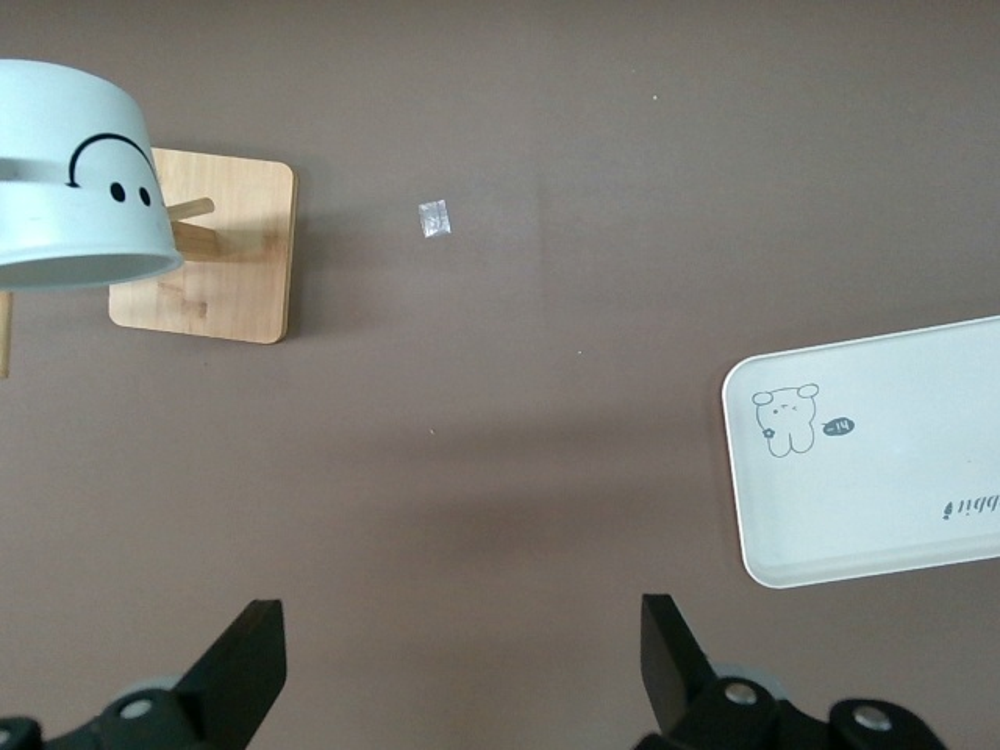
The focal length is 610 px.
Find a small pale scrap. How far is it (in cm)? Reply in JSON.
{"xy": [435, 222], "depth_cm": 53.3}
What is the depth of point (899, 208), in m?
0.518
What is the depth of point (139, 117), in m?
0.305
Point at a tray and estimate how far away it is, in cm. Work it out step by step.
Position in the image: (866, 441)
Opposite edges: (857, 342), (890, 570)
Size in the image = √((890 - 857)² + (570 - 342)²) = 230 px
Real size ≈ 21.5 cm
Depth = focal length × real size / size in the image = 610 × 21.5 / 230 = 57.0 cm
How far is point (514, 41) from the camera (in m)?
0.512
